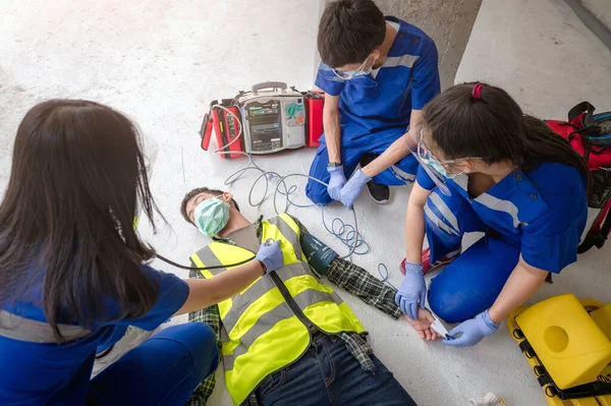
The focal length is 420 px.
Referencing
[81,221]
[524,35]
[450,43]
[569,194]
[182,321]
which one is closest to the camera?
[81,221]

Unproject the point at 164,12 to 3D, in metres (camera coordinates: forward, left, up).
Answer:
(3.11, 1.05, 1.42)

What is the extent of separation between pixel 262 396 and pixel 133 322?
0.52 m

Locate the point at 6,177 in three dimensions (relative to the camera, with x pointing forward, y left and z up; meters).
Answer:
(2.03, 1.46, 0.12)

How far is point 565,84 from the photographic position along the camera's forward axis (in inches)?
104

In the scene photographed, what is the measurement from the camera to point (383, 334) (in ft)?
5.13

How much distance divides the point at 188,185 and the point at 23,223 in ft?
4.22

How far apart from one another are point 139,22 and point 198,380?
270 cm

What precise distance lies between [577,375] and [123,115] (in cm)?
145

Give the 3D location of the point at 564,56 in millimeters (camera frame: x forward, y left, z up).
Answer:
(2869, -1787, 1011)

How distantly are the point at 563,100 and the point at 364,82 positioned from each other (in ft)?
5.25

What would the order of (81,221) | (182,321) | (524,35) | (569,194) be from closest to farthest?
(81,221)
(569,194)
(182,321)
(524,35)

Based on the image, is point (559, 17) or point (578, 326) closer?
point (578, 326)

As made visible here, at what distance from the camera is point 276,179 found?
82.4 inches

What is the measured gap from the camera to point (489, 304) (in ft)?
4.84

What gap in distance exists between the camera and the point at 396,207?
1992 millimetres

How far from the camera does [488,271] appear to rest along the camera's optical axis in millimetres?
1458

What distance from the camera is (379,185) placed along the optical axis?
6.58 feet

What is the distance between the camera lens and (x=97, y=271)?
2.58 feet

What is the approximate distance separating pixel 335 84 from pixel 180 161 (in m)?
0.90

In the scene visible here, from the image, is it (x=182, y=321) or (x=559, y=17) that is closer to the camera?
(x=182, y=321)

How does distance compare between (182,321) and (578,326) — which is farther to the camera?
(182,321)

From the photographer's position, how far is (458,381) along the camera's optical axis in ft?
4.78
